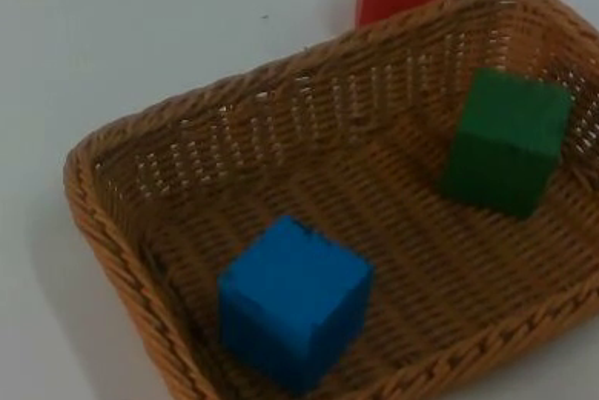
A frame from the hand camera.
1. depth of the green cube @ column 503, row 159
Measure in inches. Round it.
Its depth is about 18 in.
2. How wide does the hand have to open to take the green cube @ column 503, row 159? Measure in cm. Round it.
Approximately 5 cm.
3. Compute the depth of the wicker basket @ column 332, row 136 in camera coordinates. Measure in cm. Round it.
About 52 cm.
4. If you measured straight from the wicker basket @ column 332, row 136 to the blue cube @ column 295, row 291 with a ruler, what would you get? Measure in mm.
roughly 145 mm
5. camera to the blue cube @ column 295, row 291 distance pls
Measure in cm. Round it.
Roughly 40 cm.
